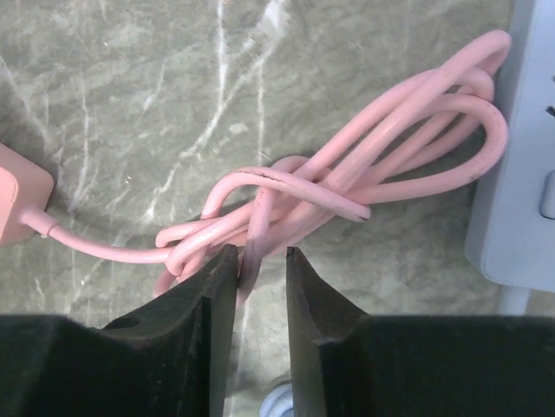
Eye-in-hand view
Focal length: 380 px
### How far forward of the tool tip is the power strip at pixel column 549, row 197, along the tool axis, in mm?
10

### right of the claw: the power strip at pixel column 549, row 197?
Yes

